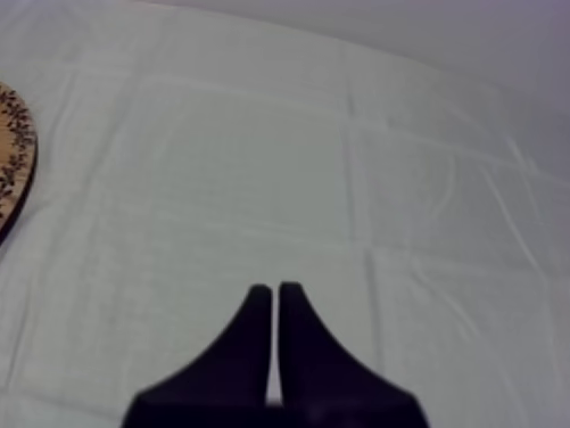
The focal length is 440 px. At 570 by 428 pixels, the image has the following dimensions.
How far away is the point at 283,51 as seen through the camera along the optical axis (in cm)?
54.1

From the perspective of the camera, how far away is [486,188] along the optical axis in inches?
17.53

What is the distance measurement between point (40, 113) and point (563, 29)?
0.725 m

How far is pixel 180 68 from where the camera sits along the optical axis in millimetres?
474

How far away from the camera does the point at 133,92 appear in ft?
1.406

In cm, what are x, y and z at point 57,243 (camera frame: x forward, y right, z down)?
(29.5, -16.8, 2.1)

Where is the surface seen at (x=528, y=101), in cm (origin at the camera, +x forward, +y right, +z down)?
(62.8, 39.7, -18.4)

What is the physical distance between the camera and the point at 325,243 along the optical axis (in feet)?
1.147

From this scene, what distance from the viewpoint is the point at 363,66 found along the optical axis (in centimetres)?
55.9

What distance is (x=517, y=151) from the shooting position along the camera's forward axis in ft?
1.690

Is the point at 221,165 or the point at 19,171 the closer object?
the point at 19,171

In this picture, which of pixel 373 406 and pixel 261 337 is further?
pixel 261 337

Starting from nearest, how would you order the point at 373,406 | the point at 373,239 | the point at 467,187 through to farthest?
1. the point at 373,406
2. the point at 373,239
3. the point at 467,187

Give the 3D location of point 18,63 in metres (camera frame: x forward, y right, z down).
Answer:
(0.431, -0.314, -0.178)

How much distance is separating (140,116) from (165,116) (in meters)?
0.025

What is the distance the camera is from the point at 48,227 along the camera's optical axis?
0.993 feet

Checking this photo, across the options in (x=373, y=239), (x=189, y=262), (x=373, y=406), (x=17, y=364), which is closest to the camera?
(x=373, y=406)

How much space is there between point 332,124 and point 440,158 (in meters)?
0.125

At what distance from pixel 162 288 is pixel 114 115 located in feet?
0.661

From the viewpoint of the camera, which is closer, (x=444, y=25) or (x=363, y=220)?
(x=363, y=220)

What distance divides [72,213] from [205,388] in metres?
0.298

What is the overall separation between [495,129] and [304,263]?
0.370 m

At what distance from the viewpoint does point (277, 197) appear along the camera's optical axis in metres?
0.371
